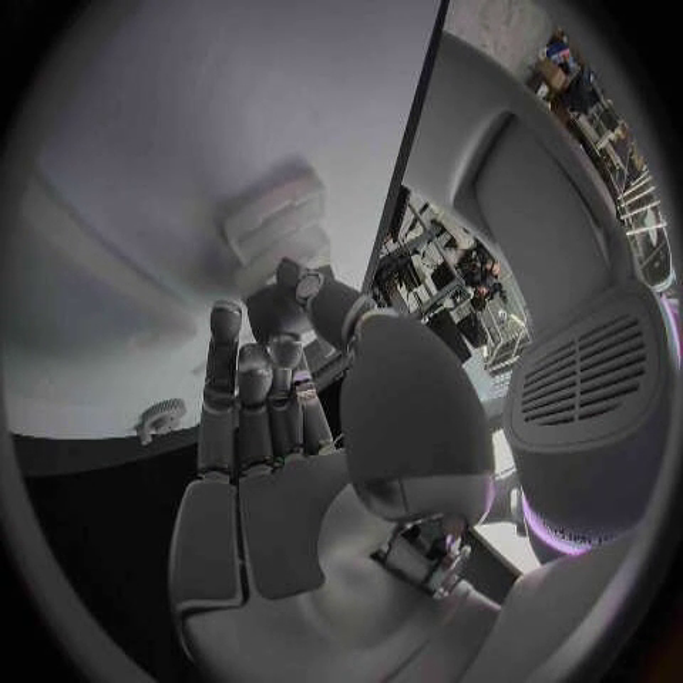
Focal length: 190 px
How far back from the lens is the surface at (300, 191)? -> 3.8 inches
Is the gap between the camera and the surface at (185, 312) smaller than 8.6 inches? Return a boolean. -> true
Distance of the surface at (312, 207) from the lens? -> 4.4 inches
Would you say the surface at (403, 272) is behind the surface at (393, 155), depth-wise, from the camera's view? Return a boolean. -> true
